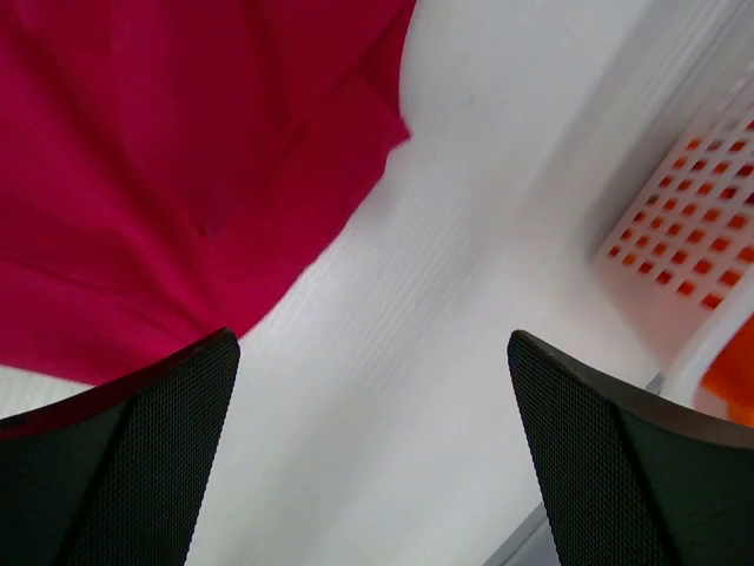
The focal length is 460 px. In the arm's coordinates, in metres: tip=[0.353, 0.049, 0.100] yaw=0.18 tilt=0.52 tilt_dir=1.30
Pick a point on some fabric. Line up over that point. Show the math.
Fabric: at (192, 146)
Going straight down, the gripper lands at: (330, 252)
Error right in the image ≈ -0.055 m
Error up in the image ≈ 0.053 m
Image right, in the arm's axes = (cos(yaw), sin(yaw)) = (cos(0.18), sin(0.18)) = (0.984, 0.179)
Image up, in the arm's axes = (-sin(yaw), cos(yaw)) = (-0.179, 0.984)
Move = error right × image right + error up × image up = -0.055 × (0.984, 0.179) + 0.053 × (-0.179, 0.984) = (-0.064, 0.042) m
Goal = tip + move = (0.353, 0.049) + (-0.064, 0.042) = (0.289, 0.091) m
Length of the move = √((-0.064)² + 0.042²) = 0.077 m
Lined up before moving (within 0.02 m)? 0.077 ≥ 0.02, so no
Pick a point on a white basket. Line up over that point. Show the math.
White basket: at (674, 262)
Going straight down, the gripper lands at: (330, 252)
Error right in the image ≈ 0.141 m
Error up in the image ≈ 0.007 m, ignoring height (the point only appears below the landing spot because of the viewpoint)
Image right, in the arm's axes = (cos(yaw), sin(yaw)) = (cos(0.18), sin(0.18)) = (0.984, 0.179)
Image up, in the arm's axes = (-sin(yaw), cos(yaw)) = (-0.179, 0.984)
Move = error right × image right + error up × image up = 0.141 × (0.984, 0.179) + 0.007 × (-0.179, 0.984) = (0.137, 0.032) m
Goal = tip + move = (0.353, 0.049) + (0.137, 0.032) = (0.490, 0.081) m
Length of the move = √(0.137² + 0.032²) = 0.141 m
Lined up before moving (within 0.02 m)? 0.141 ≥ 0.02, so no
